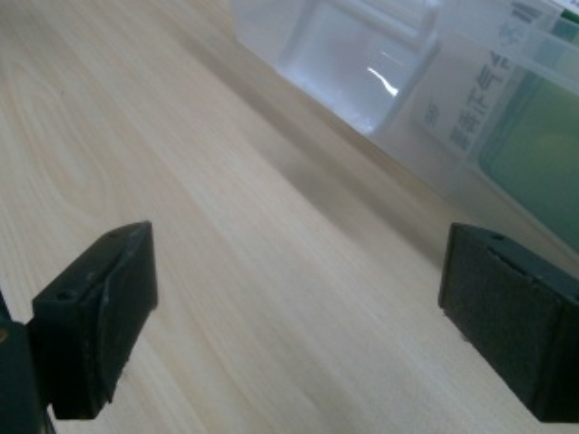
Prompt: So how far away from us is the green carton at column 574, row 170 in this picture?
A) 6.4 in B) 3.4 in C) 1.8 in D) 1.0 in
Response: A

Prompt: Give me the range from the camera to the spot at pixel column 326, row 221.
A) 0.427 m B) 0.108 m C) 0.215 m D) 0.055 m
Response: C

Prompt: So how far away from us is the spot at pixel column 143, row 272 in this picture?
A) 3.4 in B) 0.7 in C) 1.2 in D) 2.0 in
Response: A

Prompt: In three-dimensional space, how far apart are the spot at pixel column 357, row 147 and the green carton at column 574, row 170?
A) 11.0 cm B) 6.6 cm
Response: A

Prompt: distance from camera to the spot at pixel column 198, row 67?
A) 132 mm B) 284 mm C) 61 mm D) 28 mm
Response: B

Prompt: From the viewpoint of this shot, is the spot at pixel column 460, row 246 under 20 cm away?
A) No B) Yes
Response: B

